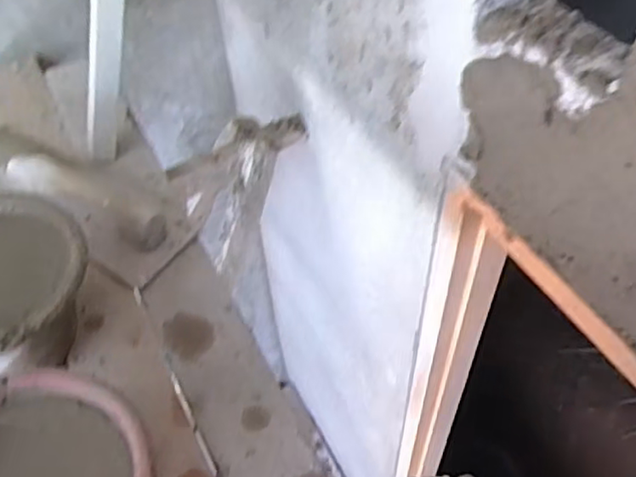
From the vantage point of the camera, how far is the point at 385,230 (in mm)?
1117

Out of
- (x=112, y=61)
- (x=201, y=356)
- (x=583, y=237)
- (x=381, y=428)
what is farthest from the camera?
(x=381, y=428)

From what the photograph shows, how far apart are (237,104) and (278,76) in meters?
0.398

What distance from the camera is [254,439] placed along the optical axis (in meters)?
0.768

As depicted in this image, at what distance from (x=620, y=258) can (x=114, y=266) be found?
665 mm

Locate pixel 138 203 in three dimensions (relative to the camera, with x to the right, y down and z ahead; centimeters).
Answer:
(-27.9, -5.4, 98.5)

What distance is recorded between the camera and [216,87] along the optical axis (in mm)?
1632

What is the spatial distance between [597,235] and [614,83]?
143mm

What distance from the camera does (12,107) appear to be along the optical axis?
4.125ft

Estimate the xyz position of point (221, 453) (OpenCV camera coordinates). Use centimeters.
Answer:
(-11.7, 26.0, 76.2)

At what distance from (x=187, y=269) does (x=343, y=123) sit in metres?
0.368

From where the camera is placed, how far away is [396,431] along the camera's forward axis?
1.615 meters

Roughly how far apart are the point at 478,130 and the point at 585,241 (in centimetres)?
17.2

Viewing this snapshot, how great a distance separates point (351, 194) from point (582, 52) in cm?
62.8

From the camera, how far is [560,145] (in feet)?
2.023

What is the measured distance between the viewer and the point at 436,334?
1103mm

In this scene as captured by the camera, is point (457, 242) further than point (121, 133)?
No

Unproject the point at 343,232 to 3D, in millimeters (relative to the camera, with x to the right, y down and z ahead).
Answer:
(54, -12, 1368)

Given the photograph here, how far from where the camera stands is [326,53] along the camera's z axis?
1.034 meters

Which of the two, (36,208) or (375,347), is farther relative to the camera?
(375,347)

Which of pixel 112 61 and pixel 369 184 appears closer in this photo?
pixel 112 61

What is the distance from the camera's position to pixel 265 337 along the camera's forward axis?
8.790ft

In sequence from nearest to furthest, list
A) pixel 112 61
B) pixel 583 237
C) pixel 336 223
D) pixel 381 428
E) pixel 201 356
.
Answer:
pixel 583 237 → pixel 201 356 → pixel 112 61 → pixel 336 223 → pixel 381 428
